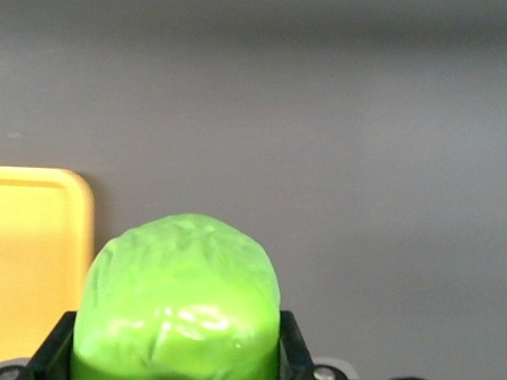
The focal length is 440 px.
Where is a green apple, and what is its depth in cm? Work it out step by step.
Pixel: (176, 333)
Opposite edges: (74, 333), (278, 333)
Apparent size = 278 - 74 = 204 px
Physical size ~ 6.5 cm
Depth = focal length * physical size / apparent size = 440 * 6.5 / 204 = 14.0 cm
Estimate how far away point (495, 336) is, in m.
0.509
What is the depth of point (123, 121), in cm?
48.9
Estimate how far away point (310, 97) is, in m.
0.486
